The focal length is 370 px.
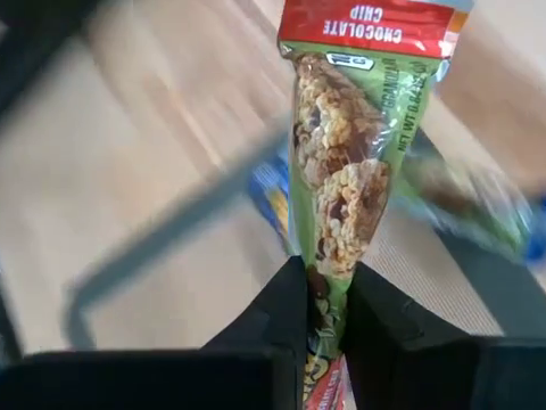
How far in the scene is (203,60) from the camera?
0.275m

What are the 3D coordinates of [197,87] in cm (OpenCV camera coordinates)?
(-5.5, -8.7, 27.4)

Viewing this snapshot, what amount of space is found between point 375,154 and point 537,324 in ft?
0.514

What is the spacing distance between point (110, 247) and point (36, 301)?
9.5cm

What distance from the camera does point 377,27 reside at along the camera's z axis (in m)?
0.076

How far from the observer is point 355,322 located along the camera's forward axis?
0.079 m

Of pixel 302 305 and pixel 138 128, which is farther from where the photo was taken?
pixel 138 128

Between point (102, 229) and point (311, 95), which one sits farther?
point (102, 229)

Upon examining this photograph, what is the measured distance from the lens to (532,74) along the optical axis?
0.184 metres

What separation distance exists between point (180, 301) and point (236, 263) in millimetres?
52

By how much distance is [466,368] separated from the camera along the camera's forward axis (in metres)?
0.039

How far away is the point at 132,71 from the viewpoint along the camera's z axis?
0.997 ft

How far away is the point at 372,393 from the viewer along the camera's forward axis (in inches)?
2.74

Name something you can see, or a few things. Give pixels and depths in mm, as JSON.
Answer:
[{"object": "green granola bar", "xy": [338, 171], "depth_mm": 79}]

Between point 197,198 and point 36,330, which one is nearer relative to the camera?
point 197,198

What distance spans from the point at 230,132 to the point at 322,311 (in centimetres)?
19.4

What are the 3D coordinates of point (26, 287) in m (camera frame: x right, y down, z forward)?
(-0.216, 0.072, 0.328)

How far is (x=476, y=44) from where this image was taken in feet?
0.648
